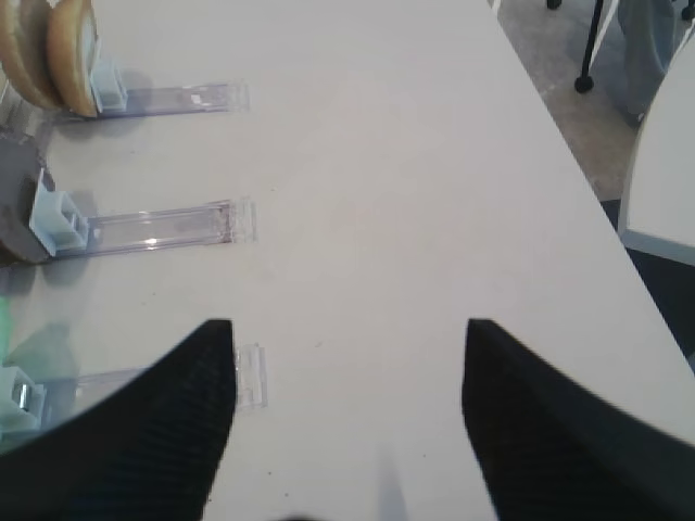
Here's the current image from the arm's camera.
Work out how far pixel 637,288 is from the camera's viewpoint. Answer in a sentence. Pixel 637,288 is at a depth of 37.5cm.
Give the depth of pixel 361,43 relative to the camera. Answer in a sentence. The estimated depth of pixel 361,43 from the camera is 54.6cm.
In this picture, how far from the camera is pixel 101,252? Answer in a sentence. Looking through the camera, pixel 101,252 is about 38.1cm away.
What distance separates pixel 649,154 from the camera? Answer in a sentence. Looking through the camera, pixel 649,154 is about 54.4cm away.
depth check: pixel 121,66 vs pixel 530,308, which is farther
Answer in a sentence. Between pixel 121,66 and pixel 530,308, the one lying at greater depth is pixel 121,66.
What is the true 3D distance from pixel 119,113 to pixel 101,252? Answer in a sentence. The distance of pixel 119,113 from pixel 101,252 is about 15.1cm.
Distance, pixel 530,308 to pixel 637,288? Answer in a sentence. The estimated distance from pixel 637,288 to pixel 530,308 is 8.1cm.
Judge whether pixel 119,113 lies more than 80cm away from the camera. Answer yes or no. no
